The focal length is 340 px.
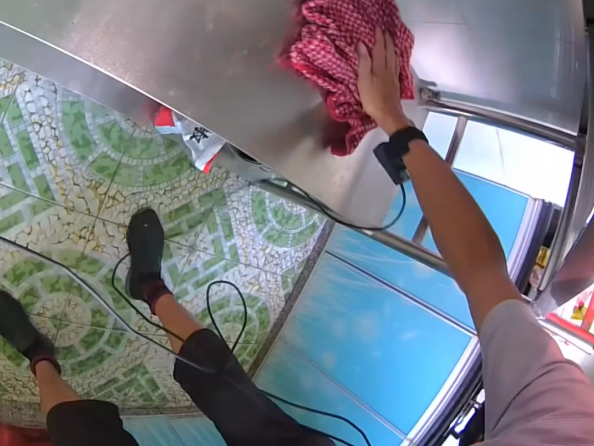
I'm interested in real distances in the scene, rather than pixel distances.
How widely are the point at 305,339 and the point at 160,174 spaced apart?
747mm

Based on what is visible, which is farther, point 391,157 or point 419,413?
point 419,413

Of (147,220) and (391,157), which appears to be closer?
(391,157)

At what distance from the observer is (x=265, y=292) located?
48.68 inches

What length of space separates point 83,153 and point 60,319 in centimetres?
45.0

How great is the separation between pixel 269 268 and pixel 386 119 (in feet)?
2.721

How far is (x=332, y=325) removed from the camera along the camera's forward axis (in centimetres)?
111.6

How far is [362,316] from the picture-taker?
108.0 cm

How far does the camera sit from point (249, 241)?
109.3cm

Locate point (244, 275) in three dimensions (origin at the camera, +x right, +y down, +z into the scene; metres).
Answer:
(-0.173, 0.178, 1.126)

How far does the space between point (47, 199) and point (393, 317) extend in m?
1.033

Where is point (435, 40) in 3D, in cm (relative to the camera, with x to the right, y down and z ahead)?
(27.5, -33.4, 53.6)

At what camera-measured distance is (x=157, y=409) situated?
105.1cm

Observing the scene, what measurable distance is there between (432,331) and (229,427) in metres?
0.709

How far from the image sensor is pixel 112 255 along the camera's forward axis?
76.4cm

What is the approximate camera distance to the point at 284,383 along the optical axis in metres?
1.138

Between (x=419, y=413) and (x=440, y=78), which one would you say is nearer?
(x=440, y=78)

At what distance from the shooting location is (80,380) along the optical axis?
31.14 inches

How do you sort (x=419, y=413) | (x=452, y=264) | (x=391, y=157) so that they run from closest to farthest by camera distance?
(x=452, y=264) → (x=391, y=157) → (x=419, y=413)

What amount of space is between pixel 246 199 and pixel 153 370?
646mm

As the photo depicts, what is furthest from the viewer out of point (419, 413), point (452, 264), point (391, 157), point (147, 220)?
point (419, 413)

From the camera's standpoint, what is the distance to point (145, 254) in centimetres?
77.7

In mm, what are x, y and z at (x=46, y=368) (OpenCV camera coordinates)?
(-524, 321, 535)
